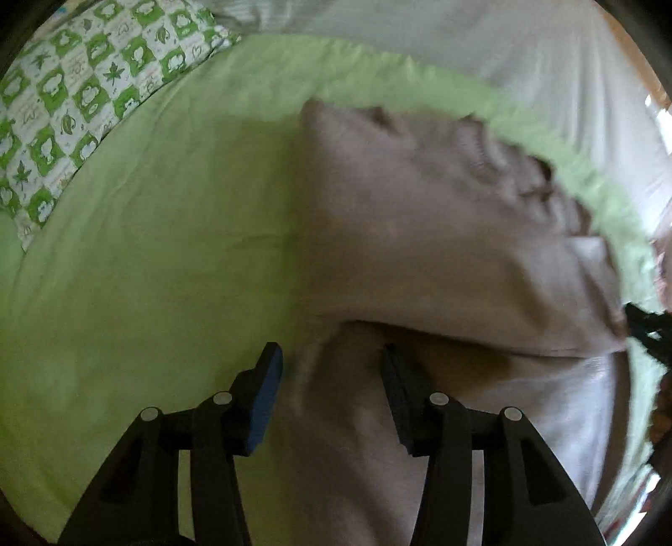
How much depth separates the spot at (x=152, y=414) from the spot at (x=453, y=383)? Roughly is fine. Don't use digits.
fifty-four millimetres
Would you say the spot at (x=137, y=356) or the spot at (x=179, y=191) is farther from the camera?
the spot at (x=179, y=191)
What is the true 3D distance from the spot at (x=179, y=191) to the spot at (x=152, y=414)? Roughly is fine. Don't use digits.
one hundred forty-three millimetres
The spot at (x=441, y=121) closer than 350 millimetres to the lens? (yes/no)
yes
Guess how far the spot at (x=516, y=390) is from the lens. Roughly is fine. Don't use digits.
one hundred thirteen millimetres
From the camera, how far is the spot at (x=152, y=195)? Roughly is fine. Don't use digits.
one hundred forty-two millimetres
How far off is the spot at (x=152, y=195) from the spot at (x=453, y=383)? Roughly is fine. Don't use digits.
two hundred twenty-five millimetres
Judging from the image, how far is the spot at (x=441, y=121) from the spot at (x=516, y=390)? Roughly is fine. Don't use digits.
two hundred twenty-two millimetres
